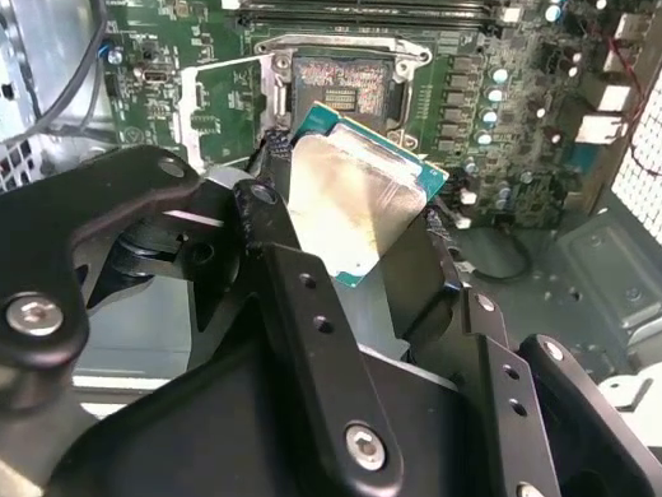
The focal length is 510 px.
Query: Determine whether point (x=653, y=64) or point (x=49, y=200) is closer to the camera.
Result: point (x=49, y=200)
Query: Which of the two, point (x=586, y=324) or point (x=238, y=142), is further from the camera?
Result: point (x=238, y=142)
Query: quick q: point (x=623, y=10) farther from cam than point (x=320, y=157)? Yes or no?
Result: yes
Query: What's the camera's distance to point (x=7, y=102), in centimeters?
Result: 22.1
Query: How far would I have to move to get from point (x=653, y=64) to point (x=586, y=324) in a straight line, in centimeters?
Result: 14.2
